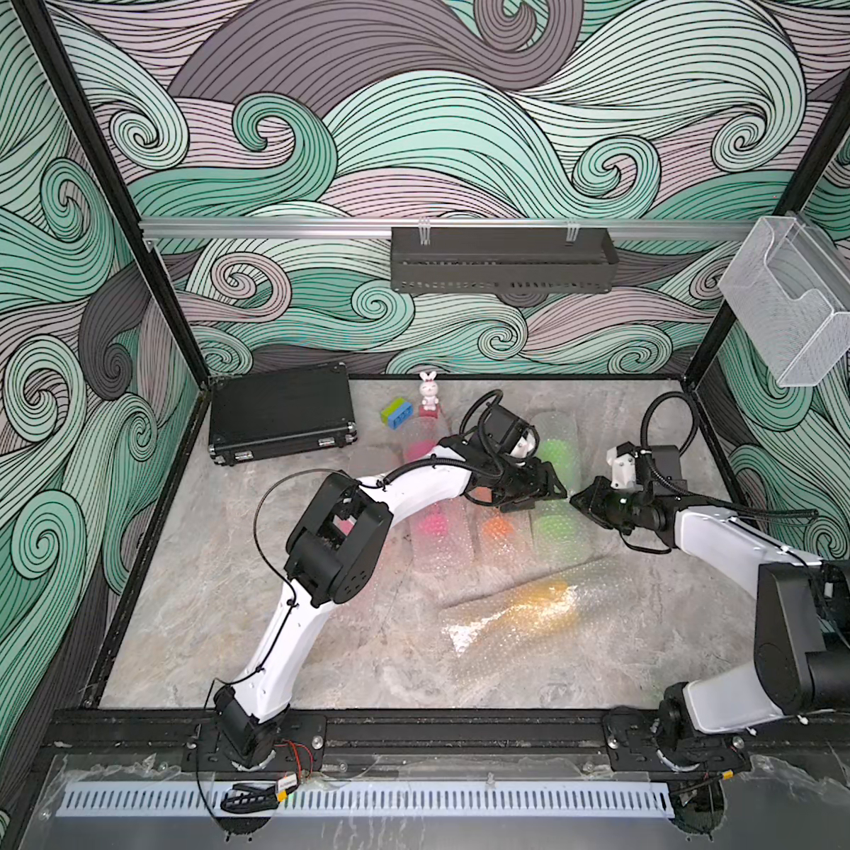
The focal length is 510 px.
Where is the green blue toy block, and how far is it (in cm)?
(395, 414), 114.8 cm
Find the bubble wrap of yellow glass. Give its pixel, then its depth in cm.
(592, 613), 80.2 cm
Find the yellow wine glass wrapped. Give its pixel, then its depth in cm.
(547, 604), 79.5 cm
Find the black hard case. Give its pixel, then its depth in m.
(312, 404), 1.219 m
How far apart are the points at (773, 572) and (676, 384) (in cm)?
84.5
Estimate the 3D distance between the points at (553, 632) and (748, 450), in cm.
61.2
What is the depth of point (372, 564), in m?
0.589
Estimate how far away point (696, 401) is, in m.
1.259
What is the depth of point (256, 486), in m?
1.038
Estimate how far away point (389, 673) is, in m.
0.815
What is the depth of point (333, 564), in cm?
57.2
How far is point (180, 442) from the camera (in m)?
1.171
